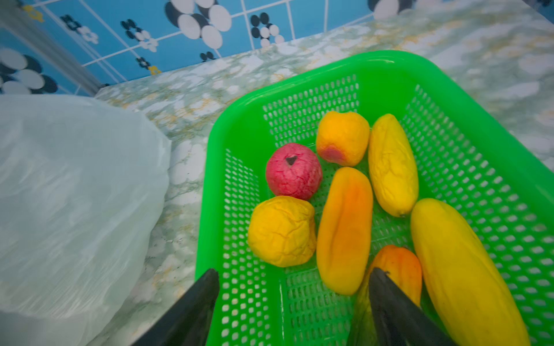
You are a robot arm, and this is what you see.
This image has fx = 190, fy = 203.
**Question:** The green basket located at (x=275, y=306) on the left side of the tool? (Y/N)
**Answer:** Y

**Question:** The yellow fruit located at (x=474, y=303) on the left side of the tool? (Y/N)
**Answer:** N

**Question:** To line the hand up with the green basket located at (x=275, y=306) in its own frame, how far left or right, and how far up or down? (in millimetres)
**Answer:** left by 16mm; down by 126mm

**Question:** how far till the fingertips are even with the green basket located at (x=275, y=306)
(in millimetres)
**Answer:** 58mm

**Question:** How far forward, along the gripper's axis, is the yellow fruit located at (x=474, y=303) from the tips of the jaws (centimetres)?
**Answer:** 2.0cm

